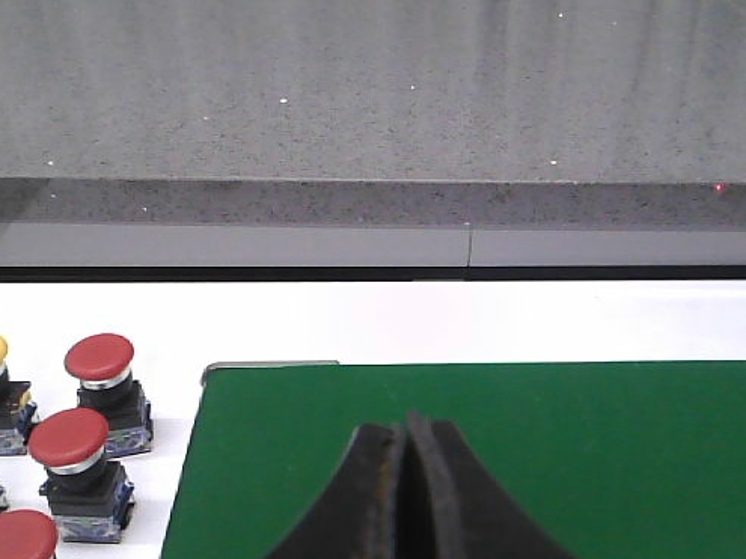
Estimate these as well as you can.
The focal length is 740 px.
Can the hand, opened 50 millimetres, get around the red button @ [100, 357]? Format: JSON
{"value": true}
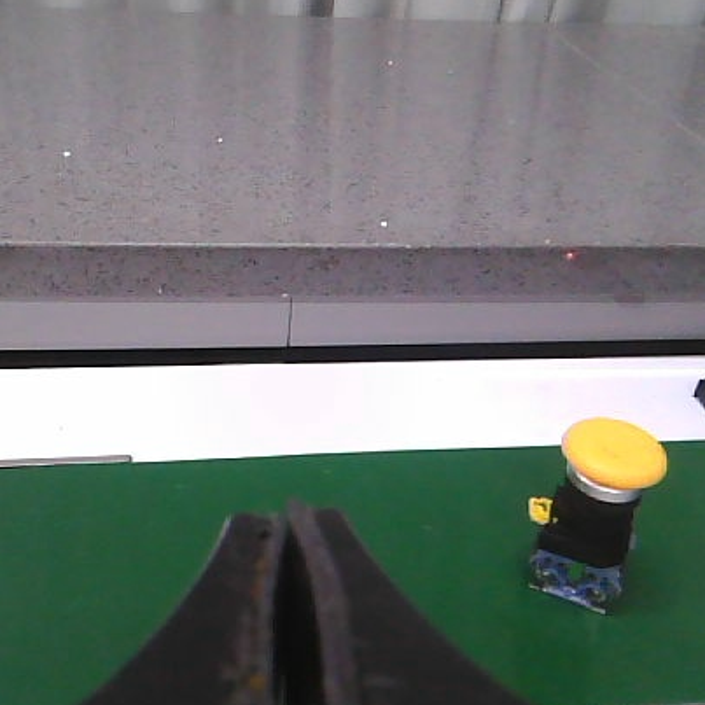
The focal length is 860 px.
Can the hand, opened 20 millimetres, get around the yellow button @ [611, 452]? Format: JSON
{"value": false}
